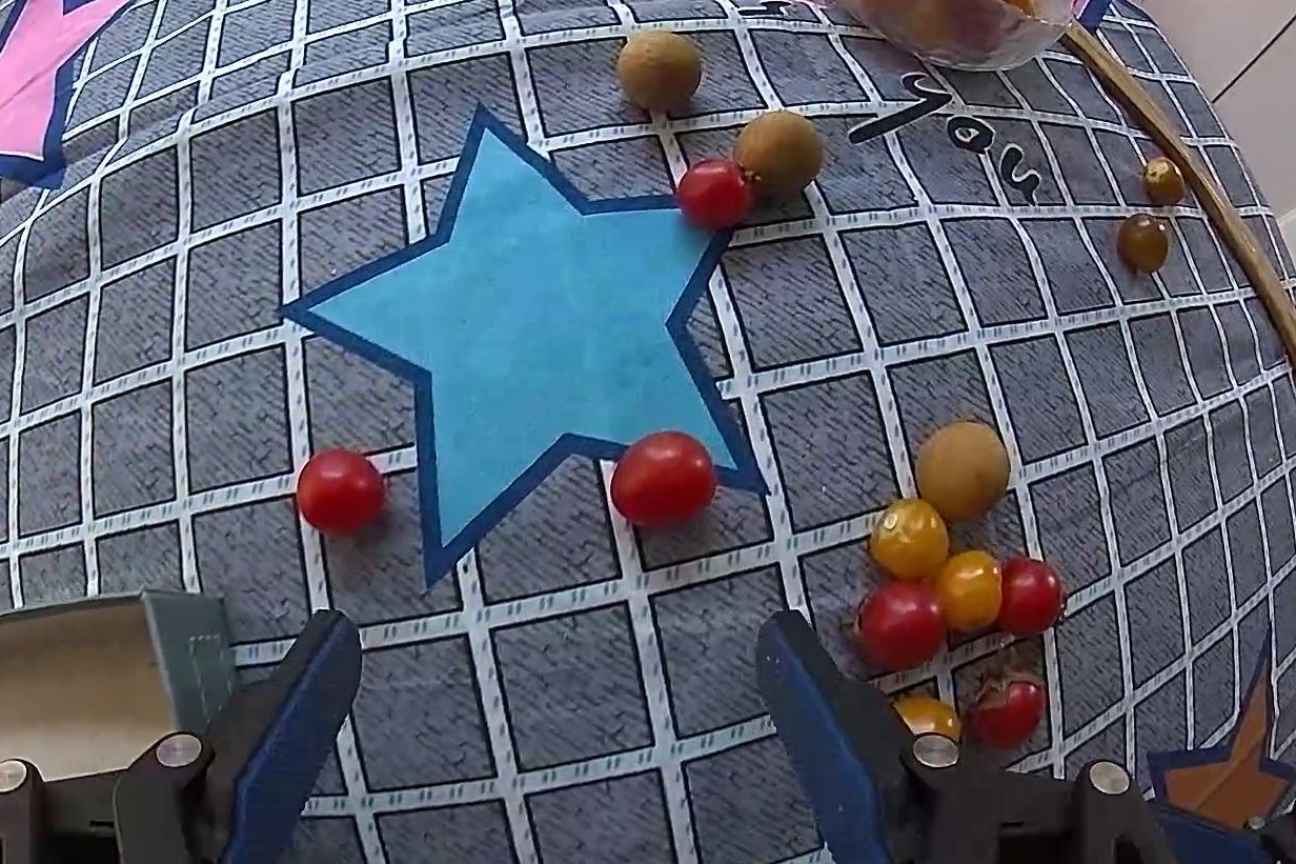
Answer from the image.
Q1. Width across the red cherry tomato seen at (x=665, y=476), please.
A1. around 2.4 centimetres

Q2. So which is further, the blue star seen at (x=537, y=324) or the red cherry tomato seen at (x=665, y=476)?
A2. the blue star

